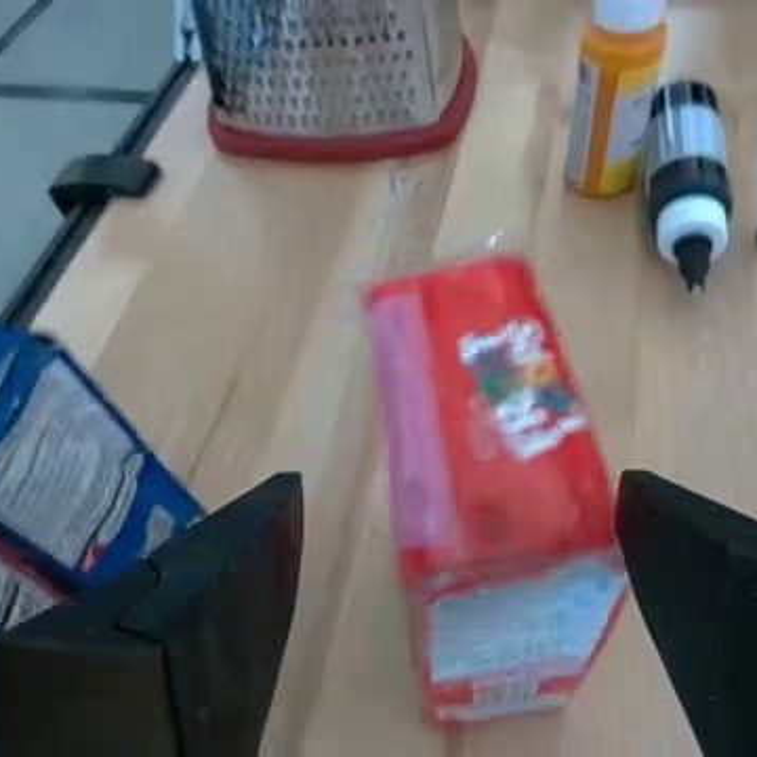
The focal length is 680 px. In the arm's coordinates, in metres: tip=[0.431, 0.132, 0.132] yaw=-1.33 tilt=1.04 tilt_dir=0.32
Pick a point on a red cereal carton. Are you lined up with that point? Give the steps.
Red cereal carton: at (499, 476)
Where the gripper would land if lowered straight down: (462, 541)
Offset right in the picture ≈ 0.008 m
Offset up in the picture ≈ 0.012 m
Picture right, in the arm's axes = (cos(yaw), sin(yaw)) = (cos(-1.33), sin(-1.33)) = (0.238, -0.971)
Picture up, in the arm's axes = (-sin(yaw), cos(yaw)) = (0.971, 0.238)
Move = offset right × picture right + offset up × picture up = 0.008 × (0.238, -0.971) + 0.012 × (0.971, 0.238) = (0.014, -0.005) m
Goal = tip + move = (0.431, 0.132) + (0.014, -0.005) = (0.445, 0.127) m
Length of the move = √(0.014² + (-0.005)²) = 0.015 m
Lined up (within 0.02 m)? 0.015 < 0.02, so yes
